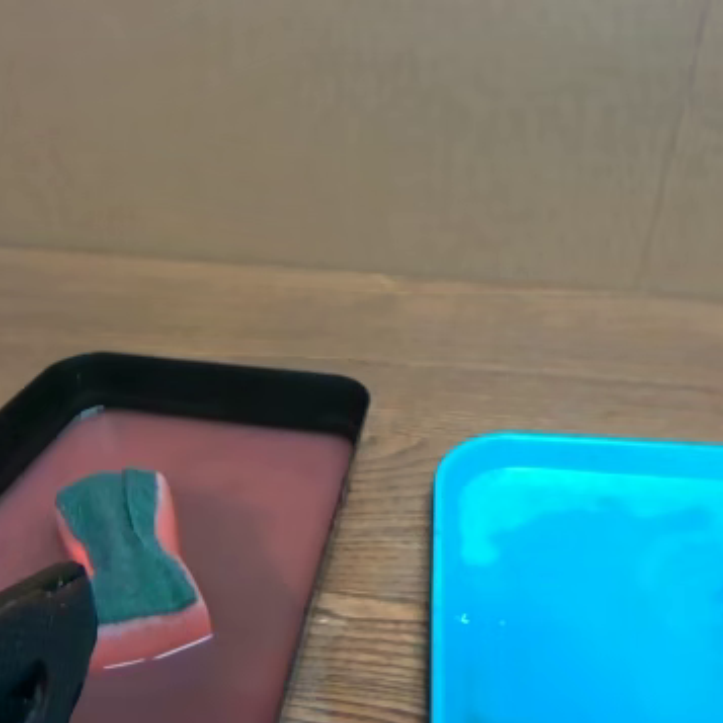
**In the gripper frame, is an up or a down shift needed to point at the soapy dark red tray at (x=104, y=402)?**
down

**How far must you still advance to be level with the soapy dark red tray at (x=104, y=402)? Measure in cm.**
27.8

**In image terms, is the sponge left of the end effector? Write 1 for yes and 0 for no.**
1

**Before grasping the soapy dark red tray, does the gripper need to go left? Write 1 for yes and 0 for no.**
1

